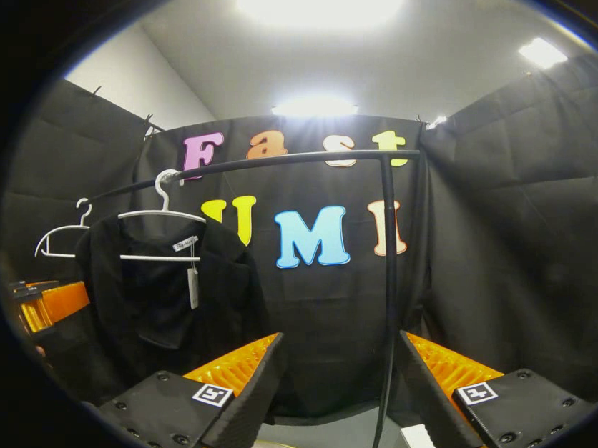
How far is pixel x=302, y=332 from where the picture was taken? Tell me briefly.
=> Maybe 1.007 m.
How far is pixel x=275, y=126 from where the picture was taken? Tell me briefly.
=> Maybe 1.342 m.
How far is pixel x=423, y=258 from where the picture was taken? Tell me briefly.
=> Maybe 0.987 m.
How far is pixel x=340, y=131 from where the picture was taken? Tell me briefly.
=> Maybe 1.300 m.
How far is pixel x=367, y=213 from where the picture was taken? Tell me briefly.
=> Maybe 1.108 m.
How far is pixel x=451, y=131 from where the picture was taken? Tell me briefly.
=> Maybe 0.973 m.
